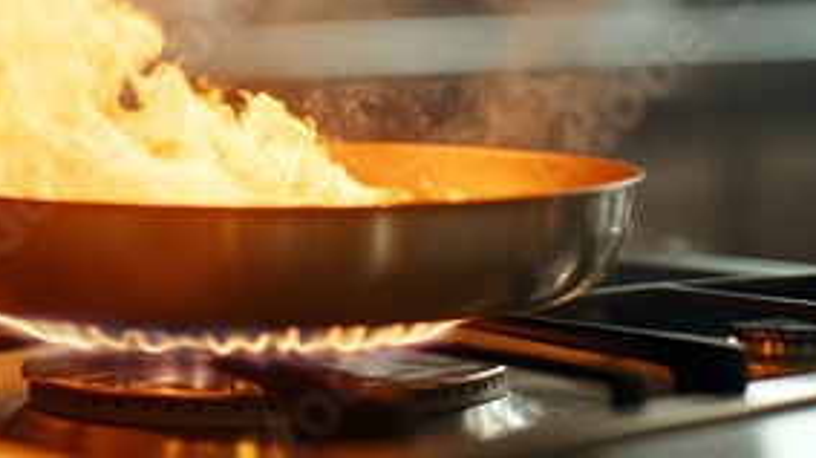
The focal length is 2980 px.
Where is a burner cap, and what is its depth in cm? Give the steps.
Position in the image: (255, 384)
Edges: (30, 390), (503, 384)
Size in pixels = sqrt((503 - 30)^2 + (390 - 384)^2) = 473 px
Physical size ≈ 15.8 cm
Distance = focal length * physical size / size in pixels = 2980 * 15.8 / 473 = 99.5 cm
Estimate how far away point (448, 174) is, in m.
1.16
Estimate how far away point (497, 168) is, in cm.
114.3
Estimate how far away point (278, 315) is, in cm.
95.6
